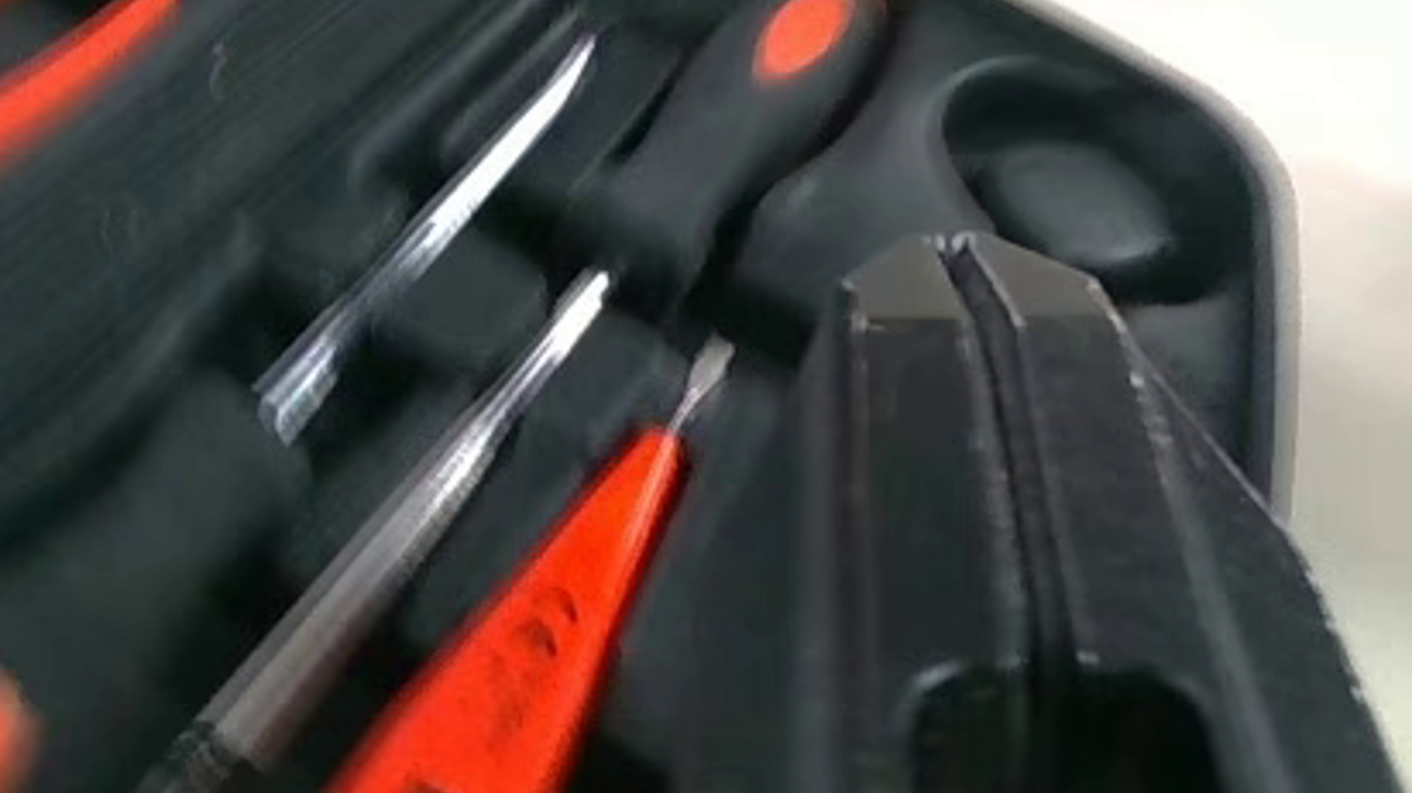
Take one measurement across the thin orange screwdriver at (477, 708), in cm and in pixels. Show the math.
Actual span: about 1.8 cm
Opposite edges: (425, 671), (565, 770)
Span in the image = sqrt((565 - 425)^2 + (770 - 671)^2) = 171 px
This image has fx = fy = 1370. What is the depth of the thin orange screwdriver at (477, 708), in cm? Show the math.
Depth = focal length * actual span / span in the image = 1370 * 1.8 / 171 = 14.4 cm
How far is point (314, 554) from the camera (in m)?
0.150
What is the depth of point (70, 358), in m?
0.151
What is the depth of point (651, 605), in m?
0.156
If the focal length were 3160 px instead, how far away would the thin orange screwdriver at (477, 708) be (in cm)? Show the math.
Depth = focal length * actual span / span in the image = 3160 * 1.8 / 171 = 33.3 cm
